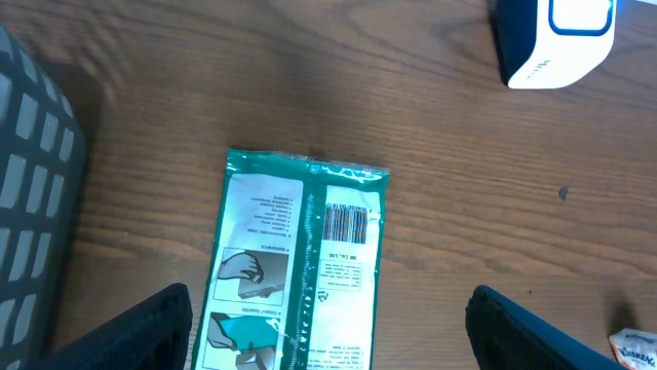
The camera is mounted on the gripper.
the barcode distance (gripper tips) (millimetres)	183
